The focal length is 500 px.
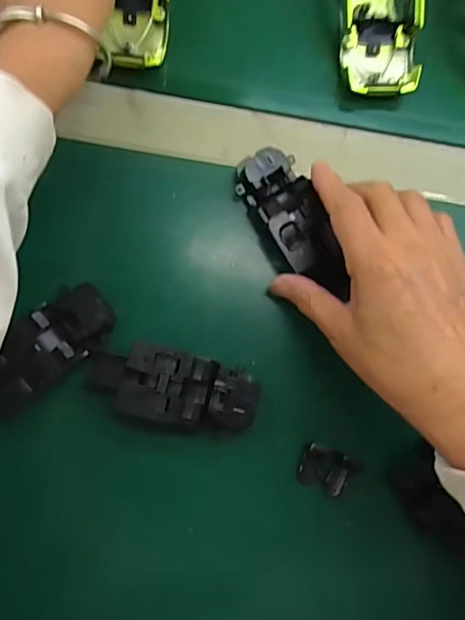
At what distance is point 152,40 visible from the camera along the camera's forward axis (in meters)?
0.34

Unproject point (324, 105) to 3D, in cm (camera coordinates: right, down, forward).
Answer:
(6.7, -14.9, 36.2)

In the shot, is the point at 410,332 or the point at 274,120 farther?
the point at 274,120

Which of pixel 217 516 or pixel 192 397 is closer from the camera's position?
pixel 192 397

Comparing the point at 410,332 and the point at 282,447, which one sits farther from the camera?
the point at 282,447

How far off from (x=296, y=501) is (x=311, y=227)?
196 mm

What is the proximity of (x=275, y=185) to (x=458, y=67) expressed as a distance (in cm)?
18.1

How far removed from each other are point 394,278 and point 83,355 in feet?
0.59

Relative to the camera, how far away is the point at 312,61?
36.9cm

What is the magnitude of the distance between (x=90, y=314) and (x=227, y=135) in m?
0.15

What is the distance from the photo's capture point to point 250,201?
0.32 metres

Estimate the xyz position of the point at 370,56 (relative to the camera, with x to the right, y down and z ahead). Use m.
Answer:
(0.100, -0.183, 0.358)

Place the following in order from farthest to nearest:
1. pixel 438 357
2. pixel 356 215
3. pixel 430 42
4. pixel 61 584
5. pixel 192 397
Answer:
pixel 430 42 → pixel 61 584 → pixel 192 397 → pixel 356 215 → pixel 438 357

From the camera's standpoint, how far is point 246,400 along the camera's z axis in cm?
29.7

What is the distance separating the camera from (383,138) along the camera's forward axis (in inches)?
13.77

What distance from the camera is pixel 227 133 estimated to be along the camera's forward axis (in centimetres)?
34.2

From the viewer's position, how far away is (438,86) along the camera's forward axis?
370 mm

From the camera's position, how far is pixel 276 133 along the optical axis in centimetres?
34.3

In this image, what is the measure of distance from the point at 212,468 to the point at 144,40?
1.020 feet

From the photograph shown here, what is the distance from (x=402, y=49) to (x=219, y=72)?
132mm

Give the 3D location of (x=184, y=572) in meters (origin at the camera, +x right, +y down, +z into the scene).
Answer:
(-0.035, 0.189, 0.358)

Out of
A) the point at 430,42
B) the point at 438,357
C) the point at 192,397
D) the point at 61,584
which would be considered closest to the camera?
the point at 438,357

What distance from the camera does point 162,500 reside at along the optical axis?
1.213ft
